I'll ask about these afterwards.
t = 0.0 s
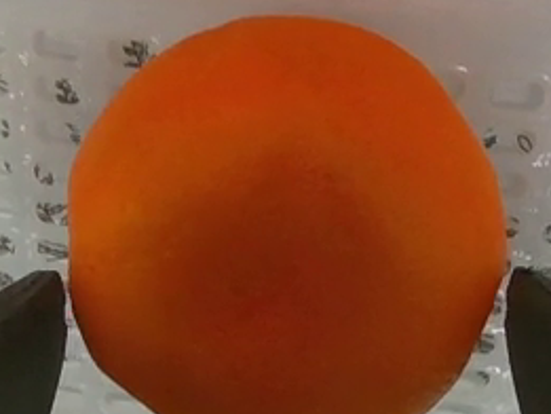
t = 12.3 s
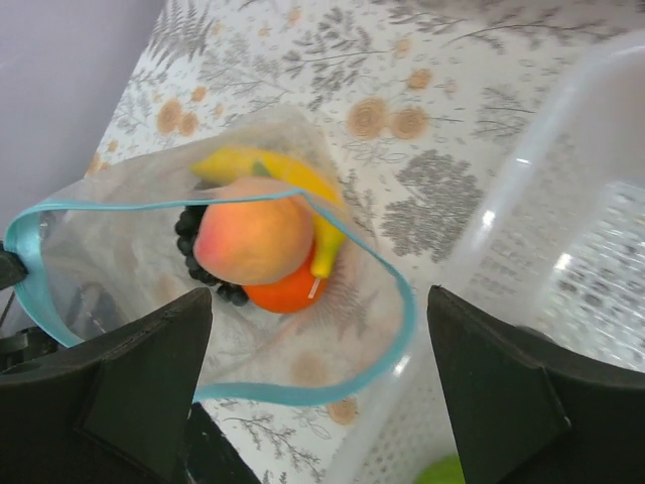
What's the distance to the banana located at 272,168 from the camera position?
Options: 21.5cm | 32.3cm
32.3cm

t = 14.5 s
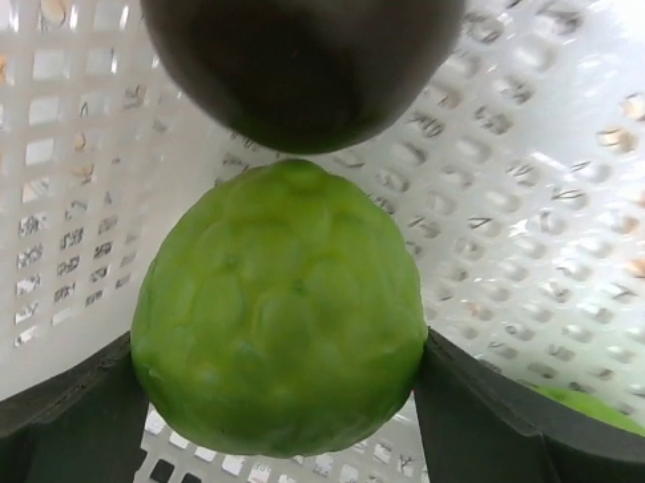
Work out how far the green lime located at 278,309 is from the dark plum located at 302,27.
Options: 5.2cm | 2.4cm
5.2cm

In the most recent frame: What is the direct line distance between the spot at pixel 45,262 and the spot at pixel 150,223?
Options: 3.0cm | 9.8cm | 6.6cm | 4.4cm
4.4cm

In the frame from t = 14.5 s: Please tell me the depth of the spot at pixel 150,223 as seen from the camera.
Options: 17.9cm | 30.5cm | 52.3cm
17.9cm

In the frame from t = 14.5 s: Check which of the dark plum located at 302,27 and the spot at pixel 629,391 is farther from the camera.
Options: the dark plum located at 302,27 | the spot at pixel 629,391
the spot at pixel 629,391

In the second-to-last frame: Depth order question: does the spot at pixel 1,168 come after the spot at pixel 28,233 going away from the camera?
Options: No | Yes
Yes

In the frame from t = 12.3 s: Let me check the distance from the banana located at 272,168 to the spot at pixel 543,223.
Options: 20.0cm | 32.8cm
20.0cm

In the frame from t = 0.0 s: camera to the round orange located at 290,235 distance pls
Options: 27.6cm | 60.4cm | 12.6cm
12.6cm

